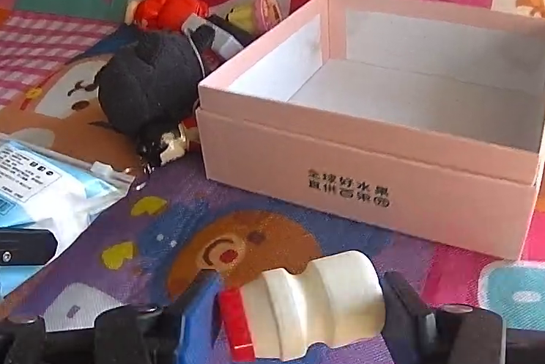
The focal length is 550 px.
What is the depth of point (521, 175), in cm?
25.1
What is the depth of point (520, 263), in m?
0.276
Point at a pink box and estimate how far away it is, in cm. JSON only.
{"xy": [414, 86], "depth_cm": 44.3}
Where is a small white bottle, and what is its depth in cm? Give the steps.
Pixel: (272, 318)
Edges: (224, 329), (381, 289)
Size in pixels = √((381 − 224)² + (329 − 289)²) = 162 px
Actual size ≈ 3.7 cm
Depth = focal length × actual size ÷ size in pixels = 550 × 3.7 ÷ 162 = 12.6 cm
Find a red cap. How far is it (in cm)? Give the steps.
Pixel: (231, 304)
Edges: (227, 289), (245, 361)
Size in pixels = √((245 − 227)² + (361 − 289)²) = 74 px
Actual size ≈ 1.7 cm
Depth = focal length × actual size ÷ size in pixels = 550 × 1.7 ÷ 74 = 12.6 cm
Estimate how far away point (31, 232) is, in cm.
23.6
